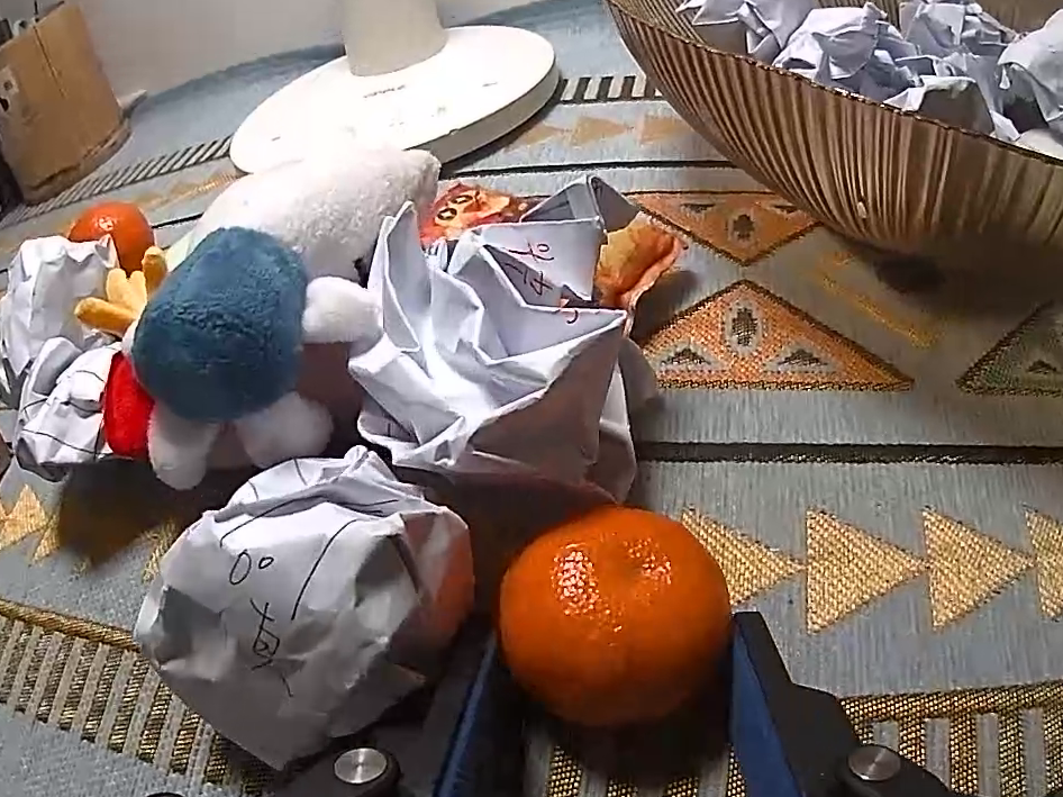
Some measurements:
Tell me if the orange at (x=614, y=609) would slide into a 25 mm opening without touching the sides. Reply YES or NO.
NO
How long would a straight line from the brown ribbed bowl at (x=901, y=183) to the white desk lamp at (x=408, y=81) be?
about 246 mm
Identify whichever of the orange at (x=614, y=609) and the brown ribbed bowl lies farther from the camera.
the brown ribbed bowl
